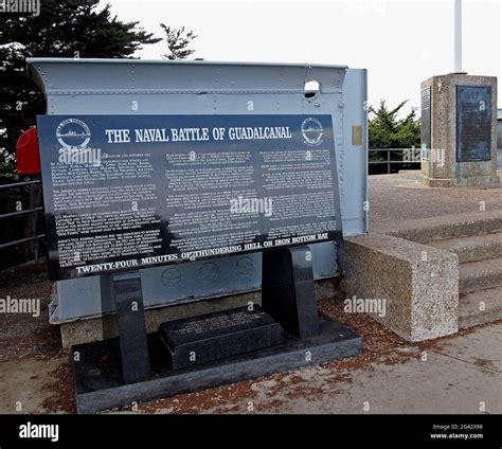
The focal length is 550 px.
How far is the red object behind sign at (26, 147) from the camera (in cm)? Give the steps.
Edge pixels: (30, 127), (33, 174)
Real size: about 35.7 cm
Size in pixels = sqrt((33 - 30)^2 + (174 - 127)^2) = 47 px
Depth = focal length * real size / size in pixels = 550 * 35.7 / 47 = 417.8 cm
